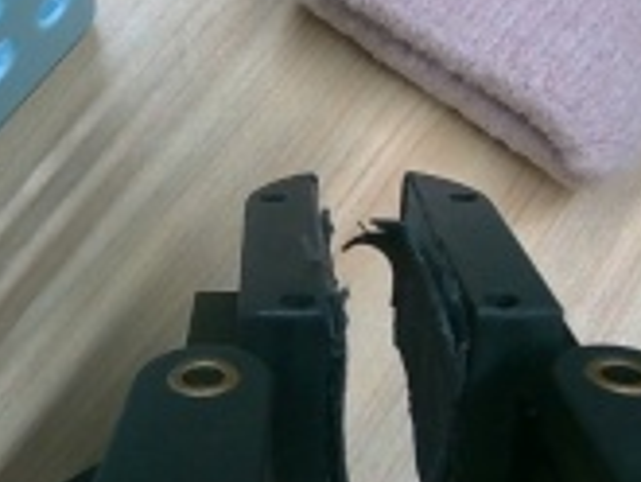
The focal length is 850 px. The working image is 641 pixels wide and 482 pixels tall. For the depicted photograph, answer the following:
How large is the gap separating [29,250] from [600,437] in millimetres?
114

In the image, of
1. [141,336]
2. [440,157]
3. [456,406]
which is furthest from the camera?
[440,157]

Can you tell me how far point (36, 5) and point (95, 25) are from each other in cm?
3.2

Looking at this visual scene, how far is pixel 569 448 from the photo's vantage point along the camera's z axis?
0.072 metres

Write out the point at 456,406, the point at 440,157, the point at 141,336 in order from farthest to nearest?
the point at 440,157 > the point at 141,336 > the point at 456,406

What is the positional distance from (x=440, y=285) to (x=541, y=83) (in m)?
0.081

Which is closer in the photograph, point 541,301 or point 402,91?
point 541,301

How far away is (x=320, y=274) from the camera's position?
0.090m

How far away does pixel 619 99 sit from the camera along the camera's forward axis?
0.162m

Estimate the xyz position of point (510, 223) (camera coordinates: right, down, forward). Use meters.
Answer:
(0.038, -0.003, 0.171)

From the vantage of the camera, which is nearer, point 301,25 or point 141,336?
point 141,336

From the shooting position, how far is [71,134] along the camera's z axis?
161mm

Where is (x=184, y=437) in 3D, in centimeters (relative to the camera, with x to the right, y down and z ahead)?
(-1.1, 1.6, 6.8)

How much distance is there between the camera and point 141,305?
152 mm

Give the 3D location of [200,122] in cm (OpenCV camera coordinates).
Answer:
(-2.4, -2.3, 16.6)

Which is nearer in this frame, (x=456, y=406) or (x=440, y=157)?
(x=456, y=406)

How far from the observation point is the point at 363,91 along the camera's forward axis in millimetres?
175

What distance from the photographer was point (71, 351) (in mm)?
147

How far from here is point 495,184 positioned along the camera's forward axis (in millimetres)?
174

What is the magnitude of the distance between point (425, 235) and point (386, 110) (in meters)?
0.079

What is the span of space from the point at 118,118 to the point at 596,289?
0.100 m

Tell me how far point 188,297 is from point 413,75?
0.063 meters

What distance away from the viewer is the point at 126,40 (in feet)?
0.555
